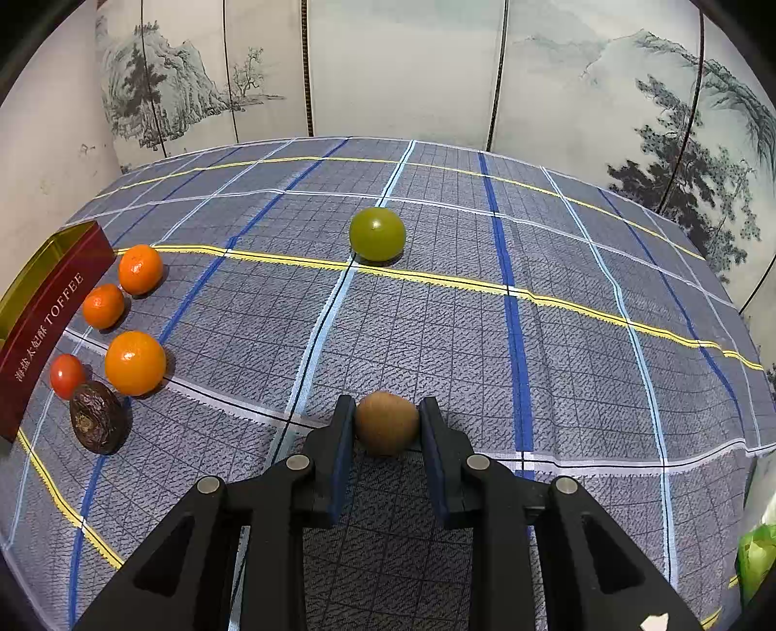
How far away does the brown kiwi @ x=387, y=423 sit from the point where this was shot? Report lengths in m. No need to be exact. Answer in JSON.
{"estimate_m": 0.11}
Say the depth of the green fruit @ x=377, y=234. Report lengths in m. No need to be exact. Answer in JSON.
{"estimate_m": 0.18}
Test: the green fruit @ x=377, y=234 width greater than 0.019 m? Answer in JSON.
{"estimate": true}
